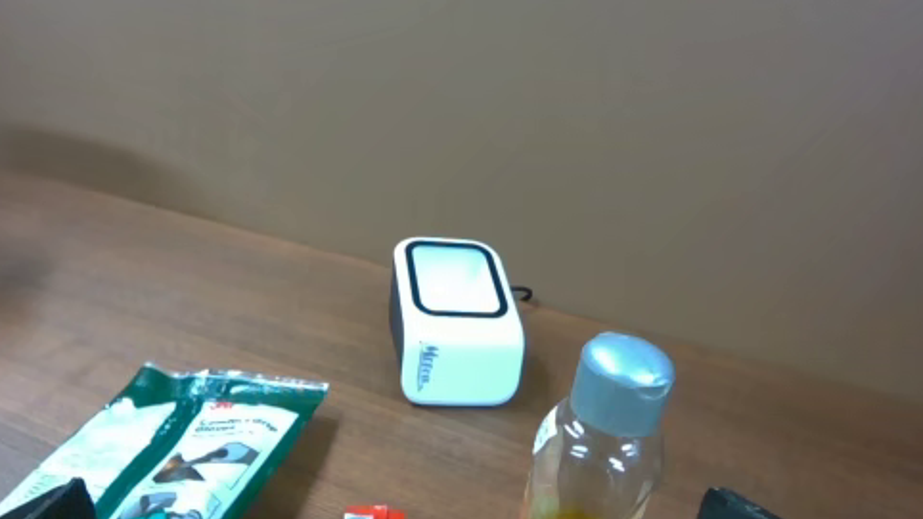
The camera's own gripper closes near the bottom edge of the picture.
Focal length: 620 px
<question>Along the tool's pointing axis, how far past the tip is the green packet at x=177, y=452?</question>
<answer>Estimated 202 mm.</answer>
<question>Distance, please: fingertips to the bottle.</question>
<answer>I estimate 135 mm.</answer>
<question>In which lateral direction, left or right, does the green packet at x=177, y=452 sit relative to the gripper?</question>
<answer>It's left for the green packet at x=177, y=452.</answer>
